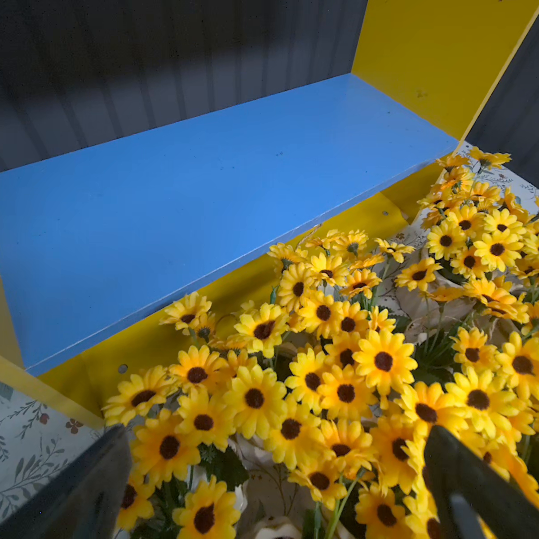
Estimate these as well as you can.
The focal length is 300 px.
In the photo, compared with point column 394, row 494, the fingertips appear higher.
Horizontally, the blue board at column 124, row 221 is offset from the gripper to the left.
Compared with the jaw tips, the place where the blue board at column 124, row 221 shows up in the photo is higher.
